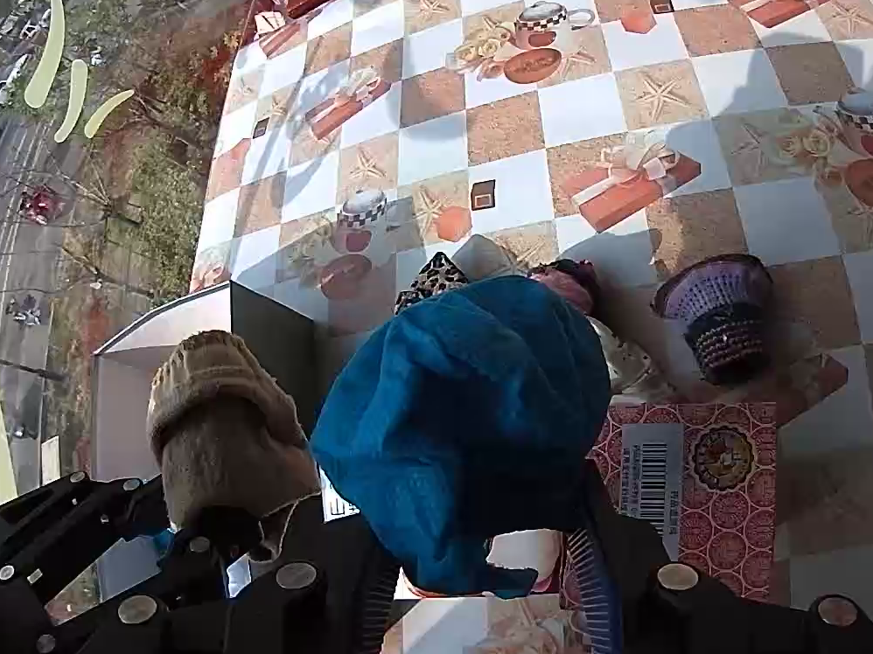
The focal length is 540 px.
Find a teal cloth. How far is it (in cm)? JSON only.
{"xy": [460, 426], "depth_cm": 9.5}
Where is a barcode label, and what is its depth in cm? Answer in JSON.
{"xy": [649, 489], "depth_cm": 17.7}
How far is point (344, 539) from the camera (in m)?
0.093
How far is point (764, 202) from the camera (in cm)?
33.3
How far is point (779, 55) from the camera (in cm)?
35.1
